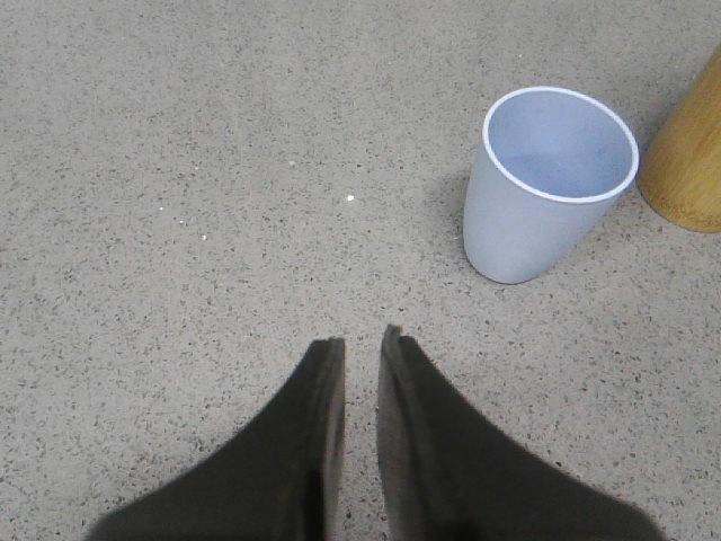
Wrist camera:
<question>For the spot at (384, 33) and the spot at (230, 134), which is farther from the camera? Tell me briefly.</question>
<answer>It's the spot at (384, 33).</answer>
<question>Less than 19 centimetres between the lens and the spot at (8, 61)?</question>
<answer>no</answer>
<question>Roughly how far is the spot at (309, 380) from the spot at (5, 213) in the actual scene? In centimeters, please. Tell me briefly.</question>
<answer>Close to 35.0 centimetres.</answer>
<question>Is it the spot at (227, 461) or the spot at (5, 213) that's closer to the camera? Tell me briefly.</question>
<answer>The spot at (227, 461) sits closer.</answer>
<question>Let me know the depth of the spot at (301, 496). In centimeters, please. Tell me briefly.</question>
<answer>That's 6.7 centimetres.</answer>
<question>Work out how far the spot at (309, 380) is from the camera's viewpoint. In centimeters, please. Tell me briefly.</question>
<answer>9.8 centimetres, roughly.</answer>
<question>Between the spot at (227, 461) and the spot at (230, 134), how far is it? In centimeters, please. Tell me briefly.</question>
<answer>roughly 36.6 centimetres</answer>
